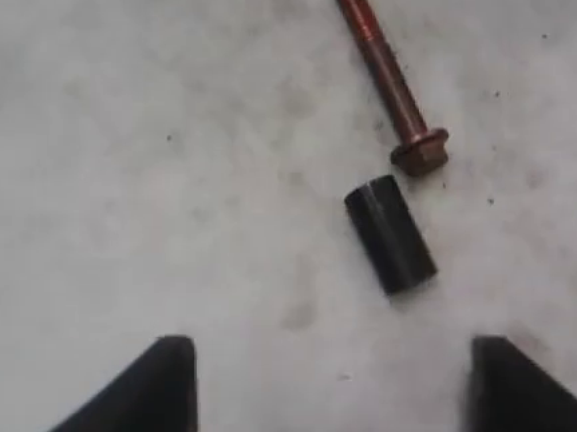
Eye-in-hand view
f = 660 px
How long is the loose black sleeve seen at (390, 236) in reality (cm)?

approx. 3.8 centimeters

Does the loose black sleeve seen at (390, 236) measure wider than 3.6 centimeters across? (yes/no)

no

In three-dimensional space, how far apart are the loose bolt seen at (388, 70) and the loose black sleeve seen at (390, 236) (cm)?

approx. 6.0 centimeters

